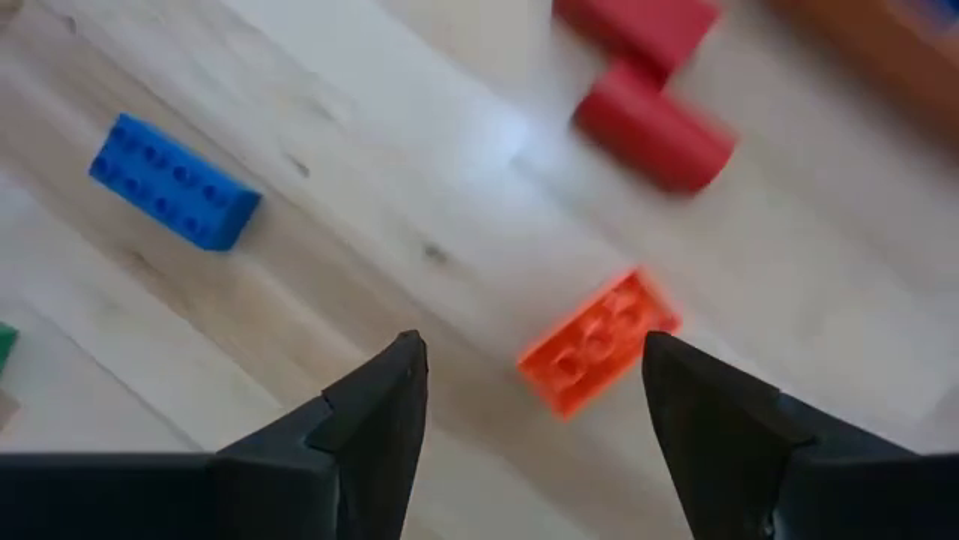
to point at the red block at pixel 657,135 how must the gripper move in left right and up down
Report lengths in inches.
2.2 to the right; 1.6 up
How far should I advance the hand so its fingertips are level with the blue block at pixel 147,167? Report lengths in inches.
4.6
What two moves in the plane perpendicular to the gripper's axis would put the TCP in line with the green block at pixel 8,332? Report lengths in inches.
9.6 to the left; 2.1 down
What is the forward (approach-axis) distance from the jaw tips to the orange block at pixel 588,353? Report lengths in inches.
3.0
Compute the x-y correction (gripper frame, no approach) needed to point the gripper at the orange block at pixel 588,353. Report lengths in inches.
1.2 to the right; 1.7 down
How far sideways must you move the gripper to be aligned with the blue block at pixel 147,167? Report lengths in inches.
6.3 to the left
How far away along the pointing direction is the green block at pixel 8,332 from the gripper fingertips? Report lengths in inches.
4.5
